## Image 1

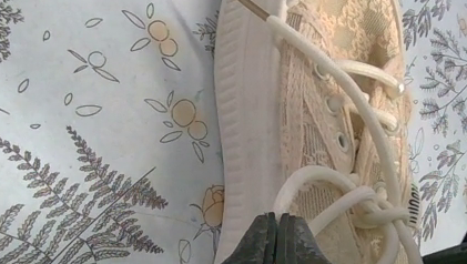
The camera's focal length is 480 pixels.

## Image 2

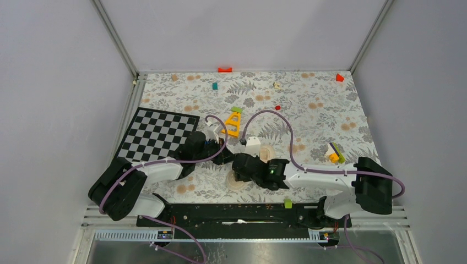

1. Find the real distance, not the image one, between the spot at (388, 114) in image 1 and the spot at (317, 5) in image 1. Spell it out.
six centimetres
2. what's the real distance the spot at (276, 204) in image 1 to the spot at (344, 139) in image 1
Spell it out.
five centimetres
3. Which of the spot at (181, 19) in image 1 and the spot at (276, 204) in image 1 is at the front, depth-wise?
the spot at (276, 204) in image 1
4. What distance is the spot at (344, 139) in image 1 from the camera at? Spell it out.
nineteen centimetres
